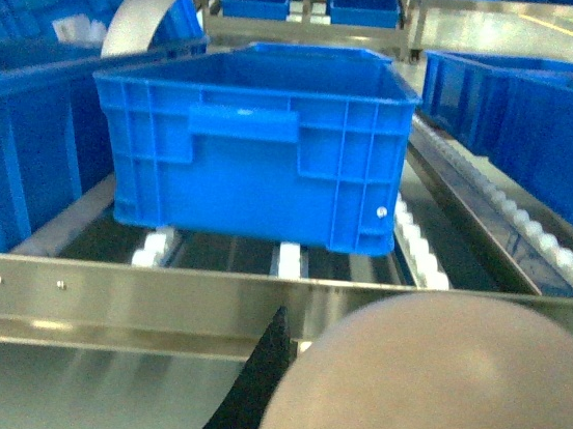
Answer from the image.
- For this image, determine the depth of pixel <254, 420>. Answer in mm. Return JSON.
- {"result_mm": 81}
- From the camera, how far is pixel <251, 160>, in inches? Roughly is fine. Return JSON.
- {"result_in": 16}
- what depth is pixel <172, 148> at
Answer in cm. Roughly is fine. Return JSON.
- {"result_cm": 42}
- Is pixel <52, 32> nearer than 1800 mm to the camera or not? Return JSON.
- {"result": true}
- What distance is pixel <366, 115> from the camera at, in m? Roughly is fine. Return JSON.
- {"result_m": 0.37}
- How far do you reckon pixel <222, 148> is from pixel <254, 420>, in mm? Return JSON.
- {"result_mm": 351}
